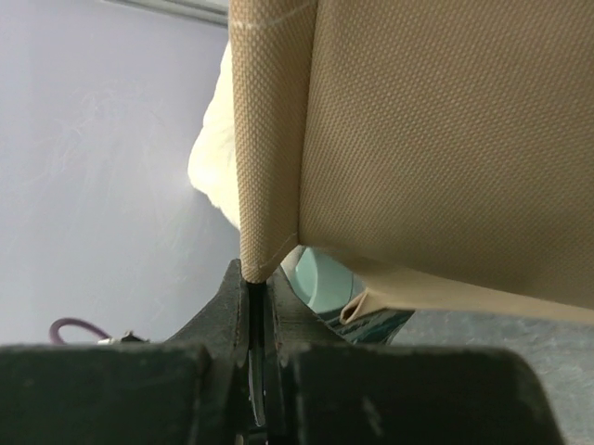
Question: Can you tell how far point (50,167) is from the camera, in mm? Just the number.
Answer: 619

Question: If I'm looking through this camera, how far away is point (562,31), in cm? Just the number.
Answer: 7.9

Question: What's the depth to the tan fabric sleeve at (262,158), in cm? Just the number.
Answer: 8.9

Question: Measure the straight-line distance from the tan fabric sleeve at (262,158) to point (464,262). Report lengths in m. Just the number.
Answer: 0.064

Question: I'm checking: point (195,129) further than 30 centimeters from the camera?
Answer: yes

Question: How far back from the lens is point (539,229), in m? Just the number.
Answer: 0.101

